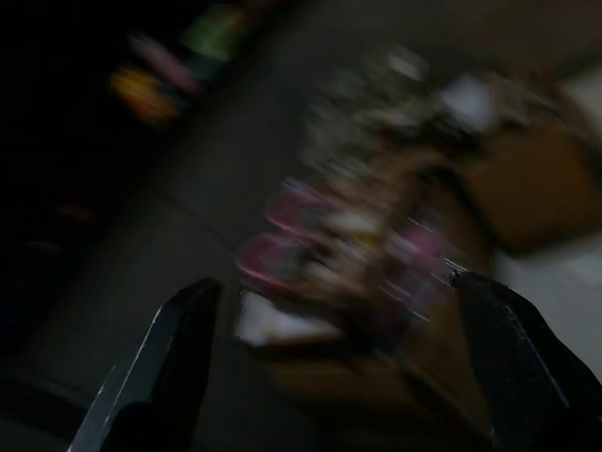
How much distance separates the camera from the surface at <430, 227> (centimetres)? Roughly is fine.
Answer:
78 centimetres
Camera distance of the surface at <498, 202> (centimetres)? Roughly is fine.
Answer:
91 centimetres
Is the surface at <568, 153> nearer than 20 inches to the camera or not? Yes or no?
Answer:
no
